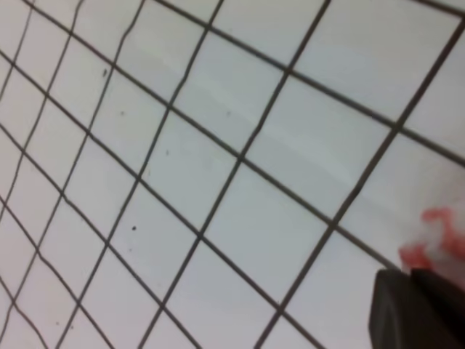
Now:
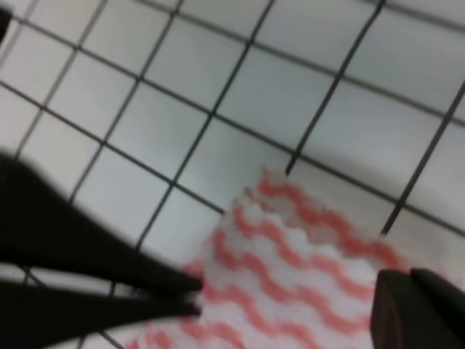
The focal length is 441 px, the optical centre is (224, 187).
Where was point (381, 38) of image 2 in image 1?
out of view
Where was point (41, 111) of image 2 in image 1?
out of view
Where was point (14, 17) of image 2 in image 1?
out of view
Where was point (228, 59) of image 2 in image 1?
out of view
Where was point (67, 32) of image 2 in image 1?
out of view
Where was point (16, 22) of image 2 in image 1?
out of view
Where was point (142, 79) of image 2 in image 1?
out of view
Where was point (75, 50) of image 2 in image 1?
out of view
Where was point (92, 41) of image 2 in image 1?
out of view
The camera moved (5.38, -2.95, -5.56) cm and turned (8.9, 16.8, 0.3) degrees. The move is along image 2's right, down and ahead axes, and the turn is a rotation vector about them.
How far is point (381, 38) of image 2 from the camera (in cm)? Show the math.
Same point in image 1: out of view, so can't triangulate
Depth ≈ 19.9 cm
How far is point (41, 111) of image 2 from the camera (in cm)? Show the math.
Same point in image 1: out of view, so can't triangulate
Depth ≈ 24.7 cm
